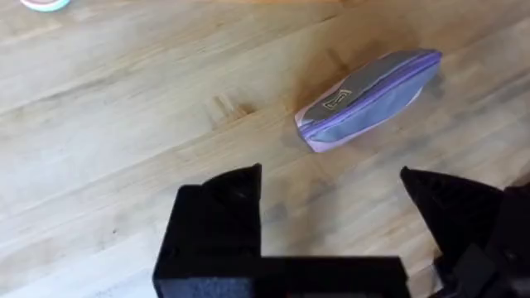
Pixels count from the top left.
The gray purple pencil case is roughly 8.0 centimeters across.
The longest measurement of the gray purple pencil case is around 20.7 centimeters.
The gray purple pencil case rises 8.9 centimeters from the work surface.
